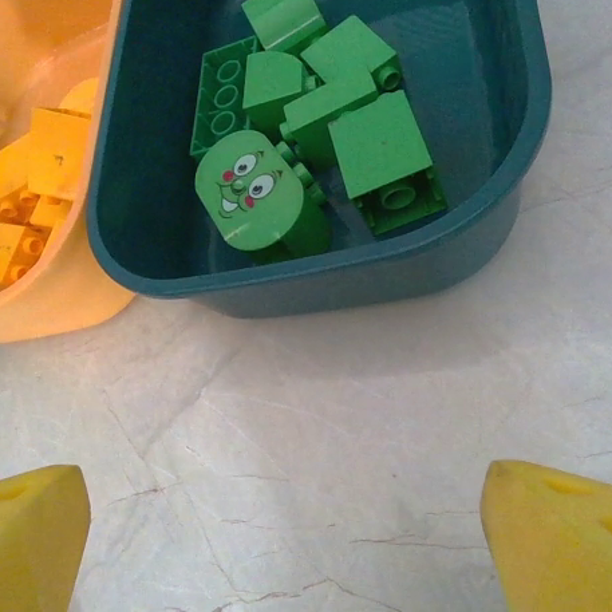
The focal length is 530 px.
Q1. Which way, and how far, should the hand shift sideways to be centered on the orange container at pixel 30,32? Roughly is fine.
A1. My estimate is 17 cm to the left.

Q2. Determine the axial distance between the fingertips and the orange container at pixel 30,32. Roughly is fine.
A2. 34 cm.

